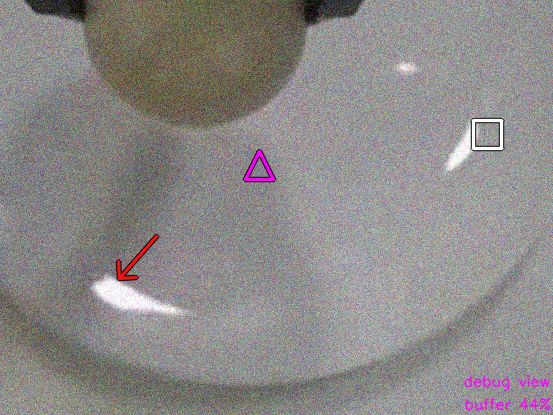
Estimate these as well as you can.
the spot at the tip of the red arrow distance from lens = 30.2 cm.
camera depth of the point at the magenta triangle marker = 31.4 cm.
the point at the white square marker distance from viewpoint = 31.3 cm.
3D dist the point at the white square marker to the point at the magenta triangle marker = 10.3 cm.
